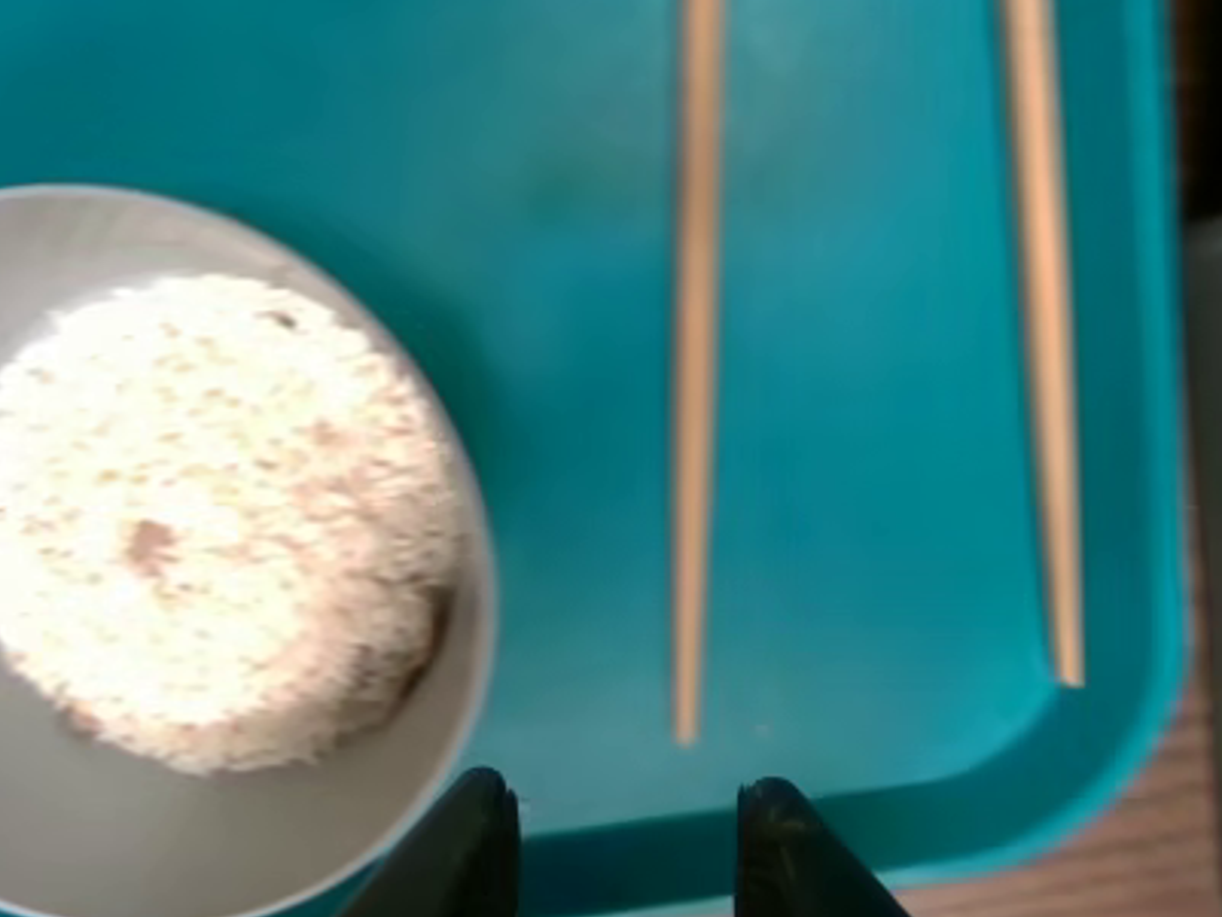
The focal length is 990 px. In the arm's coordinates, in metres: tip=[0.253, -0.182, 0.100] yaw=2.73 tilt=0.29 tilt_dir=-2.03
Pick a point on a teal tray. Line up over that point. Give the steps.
Teal tray: at (388, 83)
Going straight down, the gripper lands at: (619, 552)
Gap right in the picture ≈ -0.044 m
Gap up in the picture ≈ 0.088 m
Picture right, in the arm's axes = (cos(yaw), sin(yaw)) = (cos(2.73), sin(2.73)) = (-0.916, 0.400)
Picture up, in the arm's axes = (-sin(yaw), cos(yaw)) = (-0.400, -0.916)
Move = gap right × picture right + gap up × picture up = -0.044 × (-0.916, 0.400) + 0.088 × (-0.400, -0.916) = (0.005, -0.098) m
Goal = tip + move = (0.253, -0.182) + (0.005, -0.098) = (0.258, -0.280) m
Length of the move = √(0.005² + (-0.098)²) = 0.098 m
Already lined up (within 0.02 m)? 0.098 ≥ 0.02, so no
